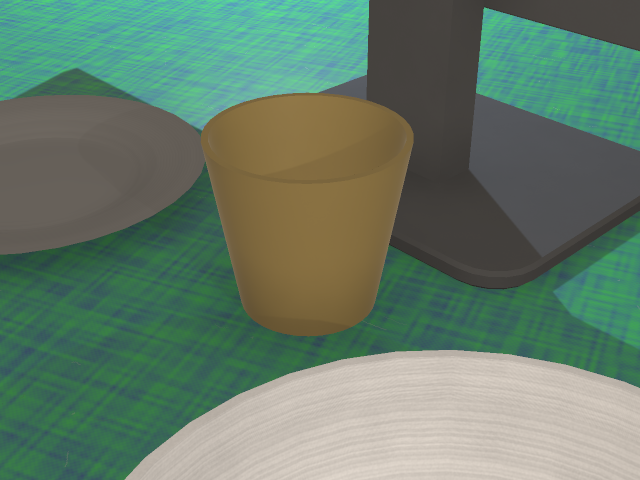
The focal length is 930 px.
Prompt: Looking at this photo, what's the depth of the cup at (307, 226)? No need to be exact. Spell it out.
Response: Thirty-six centimetres

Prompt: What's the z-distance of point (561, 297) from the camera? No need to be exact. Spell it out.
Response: Forty-three centimetres

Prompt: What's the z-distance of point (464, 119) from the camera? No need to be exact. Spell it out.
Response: Forty-nine centimetres

